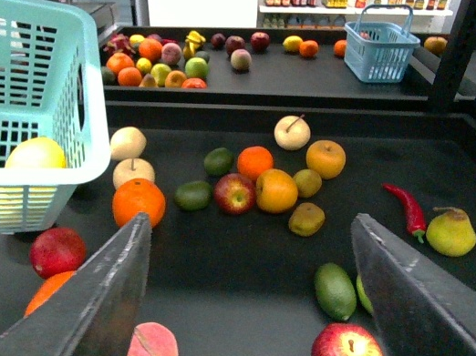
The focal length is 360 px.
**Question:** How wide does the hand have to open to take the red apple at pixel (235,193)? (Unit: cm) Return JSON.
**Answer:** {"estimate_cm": 7.8}

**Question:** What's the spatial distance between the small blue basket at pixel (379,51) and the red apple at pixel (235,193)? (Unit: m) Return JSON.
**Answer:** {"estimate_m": 0.949}

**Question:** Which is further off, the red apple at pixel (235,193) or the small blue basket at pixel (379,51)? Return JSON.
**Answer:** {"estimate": "small blue basket"}

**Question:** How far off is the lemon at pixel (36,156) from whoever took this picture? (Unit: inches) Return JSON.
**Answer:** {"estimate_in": 17.1}

